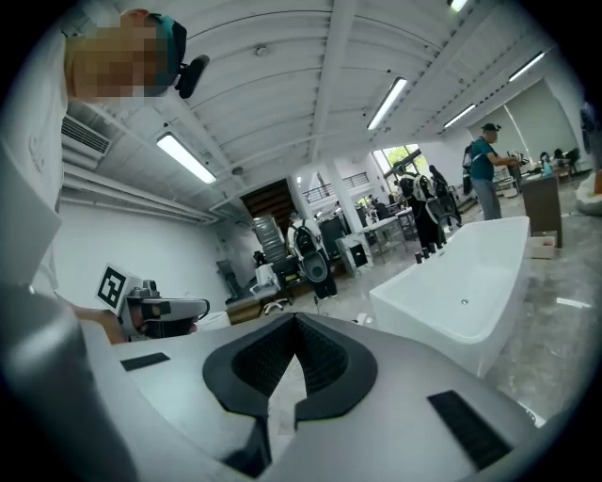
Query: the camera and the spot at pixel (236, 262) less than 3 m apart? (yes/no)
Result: No.
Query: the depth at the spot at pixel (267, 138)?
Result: Approximately 2.2 m.
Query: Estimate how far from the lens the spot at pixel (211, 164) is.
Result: It's about 2.1 m away.
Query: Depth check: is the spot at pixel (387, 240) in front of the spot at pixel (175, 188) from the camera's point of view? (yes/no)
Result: No.
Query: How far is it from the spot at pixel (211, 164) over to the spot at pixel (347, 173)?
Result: Around 4.1 m.
